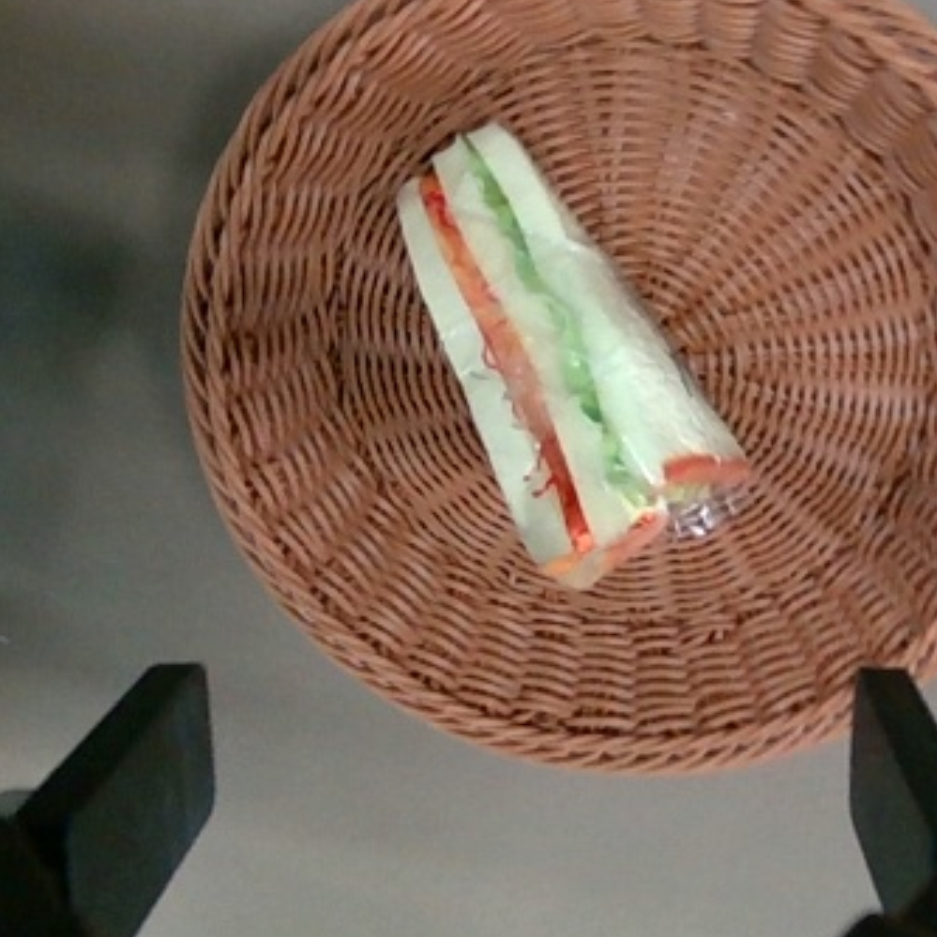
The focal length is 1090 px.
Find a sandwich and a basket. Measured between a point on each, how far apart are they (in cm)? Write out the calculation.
Sandwich: at (555, 364), depth ≈ 30.5 cm
Basket: at (896, 204), depth ≈ 37.0 cm
Offset across the image ≈ 12.3 cm
Depth offset = 37.0 − 30.5 = 6.5 cm
Total distance = √(offset across the image² + depth offset²) = √(12.3² + 6.5²) = 13.9 cm
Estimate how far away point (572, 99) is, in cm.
36.6
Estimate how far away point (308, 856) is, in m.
0.488
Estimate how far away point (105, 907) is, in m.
0.118
